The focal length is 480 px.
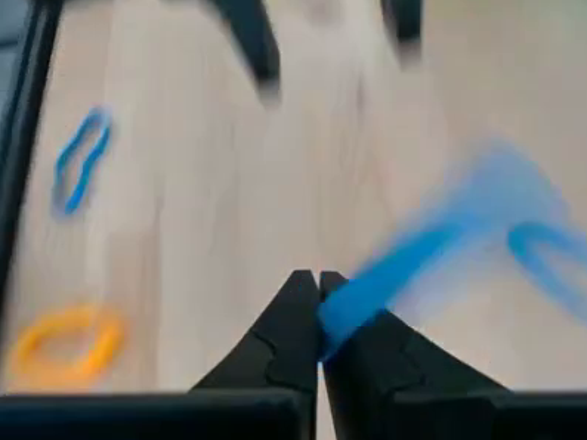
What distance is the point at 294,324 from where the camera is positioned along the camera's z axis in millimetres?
78

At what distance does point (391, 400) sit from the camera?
6.1 centimetres

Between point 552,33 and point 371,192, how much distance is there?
17.9cm

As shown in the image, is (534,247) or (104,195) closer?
(534,247)

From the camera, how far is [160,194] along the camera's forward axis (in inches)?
11.92

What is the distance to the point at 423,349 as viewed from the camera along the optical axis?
0.231 feet

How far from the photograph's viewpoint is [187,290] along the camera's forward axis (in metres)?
0.27

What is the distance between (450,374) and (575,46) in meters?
0.34

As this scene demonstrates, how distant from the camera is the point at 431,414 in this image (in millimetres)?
51

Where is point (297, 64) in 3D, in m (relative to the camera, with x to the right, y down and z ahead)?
(0.003, -0.112, 0.343)

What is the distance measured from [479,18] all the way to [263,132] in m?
0.18

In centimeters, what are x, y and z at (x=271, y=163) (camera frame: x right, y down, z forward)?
(-1.4, -3.6, 30.5)

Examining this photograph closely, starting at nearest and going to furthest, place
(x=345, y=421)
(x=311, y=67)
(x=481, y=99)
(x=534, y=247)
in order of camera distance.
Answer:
(x=345, y=421) → (x=534, y=247) → (x=481, y=99) → (x=311, y=67)

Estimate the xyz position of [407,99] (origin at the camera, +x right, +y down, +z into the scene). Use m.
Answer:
(0.075, -0.080, 0.319)

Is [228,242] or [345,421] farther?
[228,242]

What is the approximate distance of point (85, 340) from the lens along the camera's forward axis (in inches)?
10.29

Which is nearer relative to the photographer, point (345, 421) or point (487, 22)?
point (345, 421)

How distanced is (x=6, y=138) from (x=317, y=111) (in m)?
0.22

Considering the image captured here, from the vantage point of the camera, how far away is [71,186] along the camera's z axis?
312 mm

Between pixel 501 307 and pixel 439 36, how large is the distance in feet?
0.65

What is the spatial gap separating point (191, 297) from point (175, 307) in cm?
1.1

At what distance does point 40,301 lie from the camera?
0.28 meters

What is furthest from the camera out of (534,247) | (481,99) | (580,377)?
(481,99)
